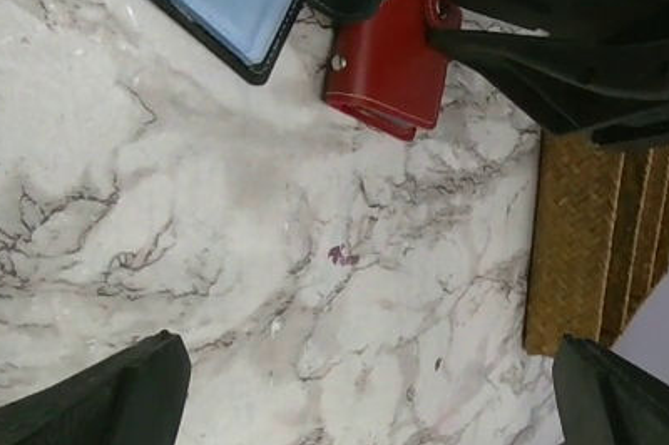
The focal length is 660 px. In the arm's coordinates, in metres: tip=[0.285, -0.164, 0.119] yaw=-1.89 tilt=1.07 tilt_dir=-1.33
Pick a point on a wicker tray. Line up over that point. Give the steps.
Wicker tray: at (606, 214)
Where the gripper would land: (88, 258)
Error right in the image ≈ 0.359 m
Error up in the image ≈ -0.072 m (as if seen from straight overhead; perspective puts the point's pixel above the landing spot)
Image right, in the arm's axes = (cos(yaw), sin(yaw)) = (cos(-1.89), sin(-1.89)) = (-0.314, -0.949)
Image up, in the arm's axes = (-sin(yaw), cos(yaw)) = (0.949, -0.314)
Move = error right × image right + error up × image up = 0.359 × (-0.314, -0.949) + (-0.072) × (0.949, -0.314) = (-0.181, -0.318) m
Target = tip + move = (0.285, -0.164) + (-0.181, -0.318) = (0.104, -0.482) m
Length of the move = √((-0.181)² + (-0.318)²) = 0.366 m
Lined up to begin with (within 0.02 m)? 0.366 ≥ 0.02, so no
